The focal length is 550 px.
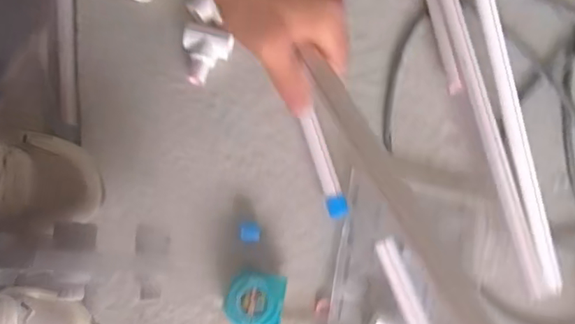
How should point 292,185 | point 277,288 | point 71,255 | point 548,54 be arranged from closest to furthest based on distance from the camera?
1. point 71,255
2. point 277,288
3. point 292,185
4. point 548,54

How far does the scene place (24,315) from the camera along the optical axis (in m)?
0.52

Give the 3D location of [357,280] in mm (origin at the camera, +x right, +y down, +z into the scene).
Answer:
(75, 131, 598)

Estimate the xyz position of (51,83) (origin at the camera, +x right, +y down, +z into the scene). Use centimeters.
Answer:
(-28.2, -9.1, 65.4)

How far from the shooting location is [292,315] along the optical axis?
590mm

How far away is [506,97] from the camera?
0.61 m

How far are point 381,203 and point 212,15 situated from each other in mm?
292

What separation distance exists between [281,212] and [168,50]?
0.23 metres

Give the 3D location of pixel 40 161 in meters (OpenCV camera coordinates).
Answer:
(-0.258, 0.001, 0.564)

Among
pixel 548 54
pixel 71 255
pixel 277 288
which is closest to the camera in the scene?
pixel 71 255

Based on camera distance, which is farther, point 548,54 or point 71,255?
point 548,54

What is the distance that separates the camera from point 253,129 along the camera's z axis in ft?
2.12

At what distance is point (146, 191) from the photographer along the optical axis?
62.3cm

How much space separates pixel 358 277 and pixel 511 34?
0.36m

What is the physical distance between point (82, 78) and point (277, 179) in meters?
0.26

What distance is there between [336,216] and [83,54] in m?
0.36

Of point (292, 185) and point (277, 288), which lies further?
point (292, 185)

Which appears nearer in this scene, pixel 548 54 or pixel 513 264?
pixel 513 264

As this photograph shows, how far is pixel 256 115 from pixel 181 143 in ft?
0.30

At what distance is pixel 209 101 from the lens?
2.134 feet

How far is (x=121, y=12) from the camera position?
2.208 ft

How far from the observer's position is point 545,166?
663 mm

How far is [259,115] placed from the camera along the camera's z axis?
651mm
